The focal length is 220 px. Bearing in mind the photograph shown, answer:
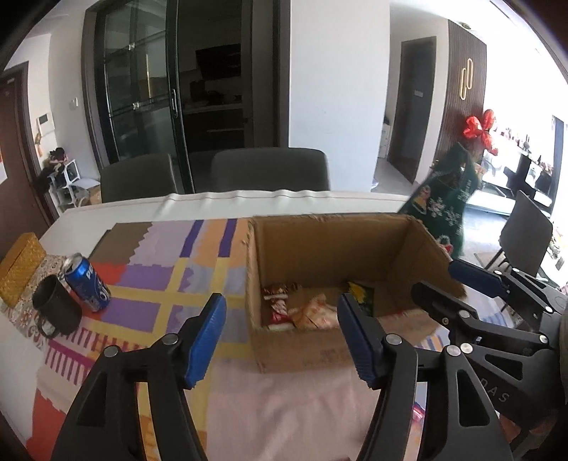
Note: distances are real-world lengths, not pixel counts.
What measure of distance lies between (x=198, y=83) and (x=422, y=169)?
3359mm

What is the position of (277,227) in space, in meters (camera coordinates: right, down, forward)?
(-0.004, -0.017, 0.264)

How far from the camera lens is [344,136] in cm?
119.9

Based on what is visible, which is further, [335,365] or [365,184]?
[365,184]

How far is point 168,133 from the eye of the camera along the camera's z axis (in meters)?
1.259

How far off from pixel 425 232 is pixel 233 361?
1.024ft

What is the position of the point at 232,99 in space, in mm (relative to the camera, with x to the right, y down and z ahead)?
(-730, -2121, 2698)

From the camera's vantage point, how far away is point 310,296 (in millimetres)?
338

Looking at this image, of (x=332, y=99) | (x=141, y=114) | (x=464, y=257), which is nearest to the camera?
(x=464, y=257)

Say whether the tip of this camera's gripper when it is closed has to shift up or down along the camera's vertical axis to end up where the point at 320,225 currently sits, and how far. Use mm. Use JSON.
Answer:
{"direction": "up", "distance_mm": 54}

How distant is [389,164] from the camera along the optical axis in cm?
296.5

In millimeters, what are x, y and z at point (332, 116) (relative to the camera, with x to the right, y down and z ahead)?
(303, -739, 1116)

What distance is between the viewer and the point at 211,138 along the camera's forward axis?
287.4 cm

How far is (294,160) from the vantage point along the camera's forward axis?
62.7 centimetres

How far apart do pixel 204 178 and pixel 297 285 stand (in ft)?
7.496

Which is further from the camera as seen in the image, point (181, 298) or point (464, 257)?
point (464, 257)

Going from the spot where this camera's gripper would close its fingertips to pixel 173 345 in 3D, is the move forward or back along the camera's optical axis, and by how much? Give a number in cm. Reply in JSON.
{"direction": "back", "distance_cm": 5.6}

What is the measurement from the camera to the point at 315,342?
0.171 m

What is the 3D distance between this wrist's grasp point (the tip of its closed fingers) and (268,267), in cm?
18.2

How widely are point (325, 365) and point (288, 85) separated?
1.272m

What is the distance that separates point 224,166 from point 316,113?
806mm

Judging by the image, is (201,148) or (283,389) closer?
(283,389)

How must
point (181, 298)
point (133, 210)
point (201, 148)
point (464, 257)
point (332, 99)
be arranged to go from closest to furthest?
1. point (181, 298)
2. point (464, 257)
3. point (133, 210)
4. point (332, 99)
5. point (201, 148)

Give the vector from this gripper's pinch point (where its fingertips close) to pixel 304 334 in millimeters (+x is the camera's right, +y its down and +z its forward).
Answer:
(18, 36, 25)

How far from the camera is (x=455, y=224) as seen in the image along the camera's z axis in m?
0.316

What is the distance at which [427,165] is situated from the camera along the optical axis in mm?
2022

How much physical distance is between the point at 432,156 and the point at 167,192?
8.424ft
